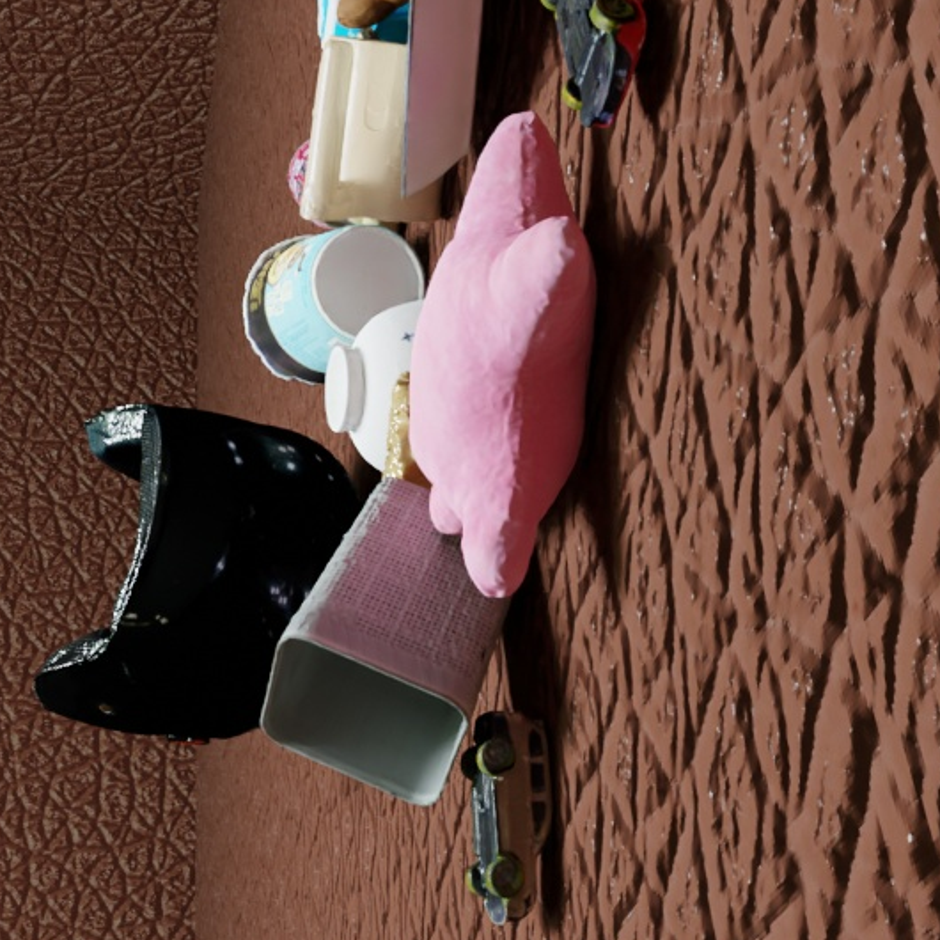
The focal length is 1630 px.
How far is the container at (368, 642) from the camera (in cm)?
75.9
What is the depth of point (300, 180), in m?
1.199
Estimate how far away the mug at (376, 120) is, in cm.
97.6
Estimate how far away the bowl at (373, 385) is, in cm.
94.6
